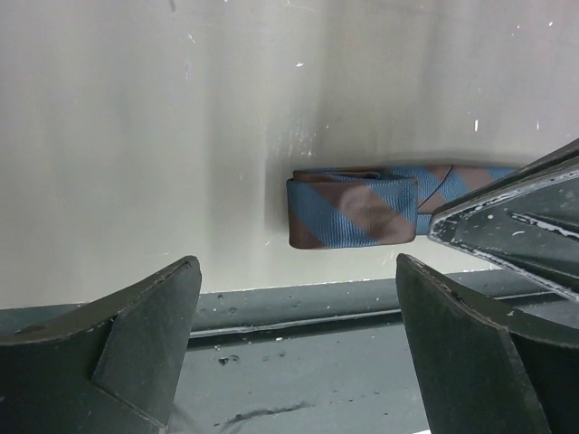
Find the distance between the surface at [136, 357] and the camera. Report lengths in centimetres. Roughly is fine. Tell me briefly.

The distance between the lens and the surface at [136, 357] is 9 cm.

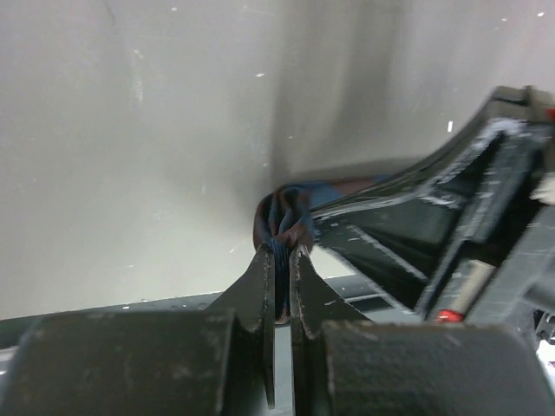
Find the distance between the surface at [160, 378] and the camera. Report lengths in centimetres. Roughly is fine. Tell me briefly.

The distance between the lens and the surface at [160, 378] is 3 cm.

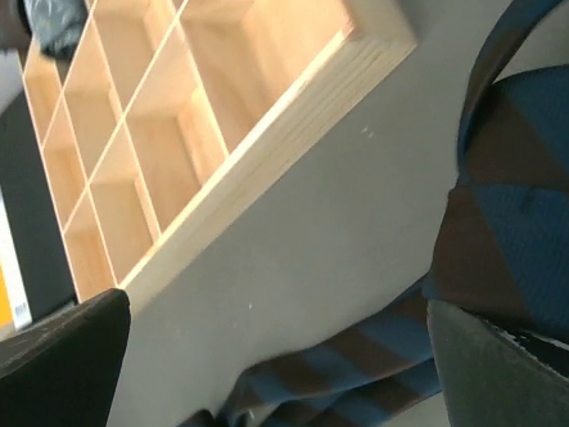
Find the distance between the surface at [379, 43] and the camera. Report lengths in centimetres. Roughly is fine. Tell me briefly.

The distance between the lens and the surface at [379, 43] is 24 cm.

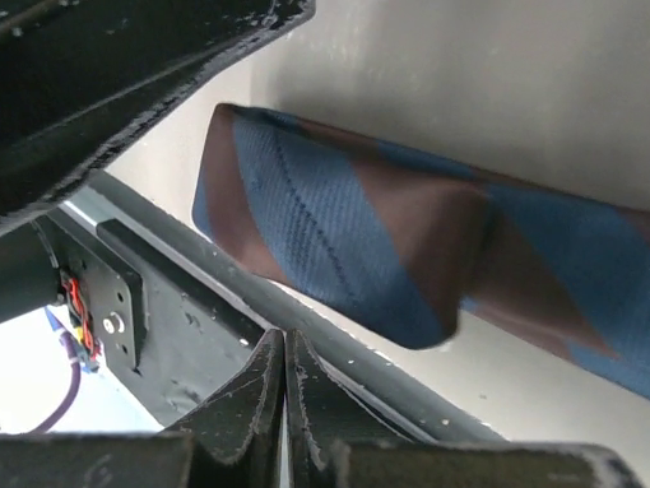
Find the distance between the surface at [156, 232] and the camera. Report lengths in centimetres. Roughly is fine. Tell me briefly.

The distance between the lens and the surface at [156, 232] is 26 cm.

